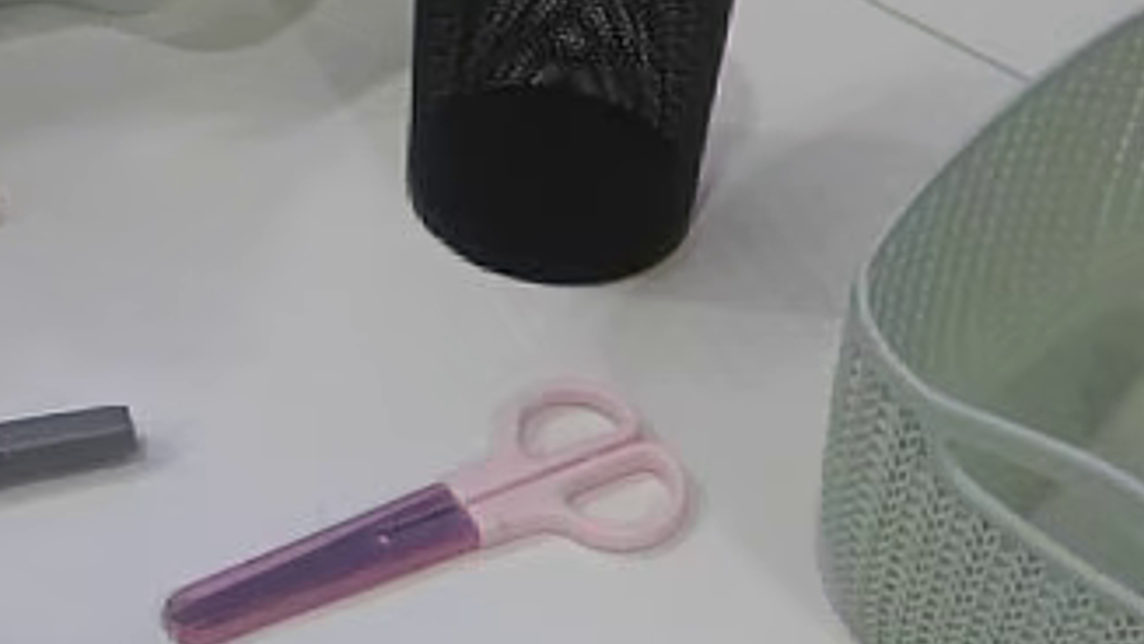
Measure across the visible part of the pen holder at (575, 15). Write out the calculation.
True size ~ 7.7 cm
Edge pixels: (413, 21), (728, 28)
Size in pixels = sqrt((728 - 413)**2 + (28 - 21)**2) = 315 px
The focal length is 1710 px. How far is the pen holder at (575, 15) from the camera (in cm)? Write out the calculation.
Distance = focal length * true size / size in pixels = 1710 * 7.7 / 315 = 41.8 cm
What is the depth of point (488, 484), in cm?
39.9
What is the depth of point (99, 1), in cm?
48.6
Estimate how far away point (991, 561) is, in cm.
33.2
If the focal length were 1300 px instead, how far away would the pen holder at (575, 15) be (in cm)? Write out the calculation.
Distance = focal length * true size / size in pixels = 1300 * 7.7 / 315 = 31.8 cm
